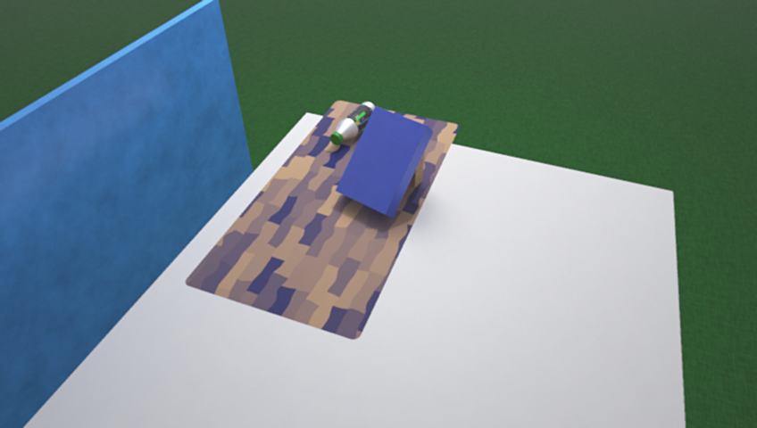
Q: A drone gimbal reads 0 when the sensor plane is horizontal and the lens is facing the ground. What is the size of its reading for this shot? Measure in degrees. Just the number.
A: 47
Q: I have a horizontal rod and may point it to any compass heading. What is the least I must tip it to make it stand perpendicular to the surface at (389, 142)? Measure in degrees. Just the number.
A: 48
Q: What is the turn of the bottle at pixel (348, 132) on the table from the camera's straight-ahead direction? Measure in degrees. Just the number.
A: 32
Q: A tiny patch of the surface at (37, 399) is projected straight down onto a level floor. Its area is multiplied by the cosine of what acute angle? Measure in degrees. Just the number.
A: 90
